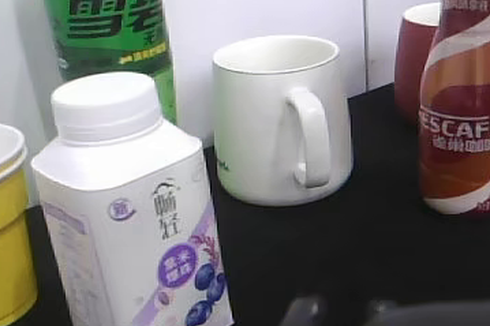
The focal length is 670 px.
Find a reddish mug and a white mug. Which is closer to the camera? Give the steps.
Reddish mug: at (415, 55), depth ~ 48.5 cm
White mug: at (281, 116), depth ~ 38.4 cm
Comparison: 38.4 < 48.5
Closer: white mug
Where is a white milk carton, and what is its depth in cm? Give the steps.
Pixel: (138, 225)
Edge pixels: (53, 248), (213, 206)
Size in the image = sqrt((213 - 53)**2 + (248 - 206)**2) = 165 px
Physical size ~ 6.4 cm
Distance = focal length * physical size / size in the image = 670 * 6.4 / 165 = 26.0 cm
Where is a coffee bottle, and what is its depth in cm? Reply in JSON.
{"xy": [470, 68], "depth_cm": 34.9}
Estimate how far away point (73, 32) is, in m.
0.34
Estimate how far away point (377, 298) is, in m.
0.32
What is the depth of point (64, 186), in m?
0.24
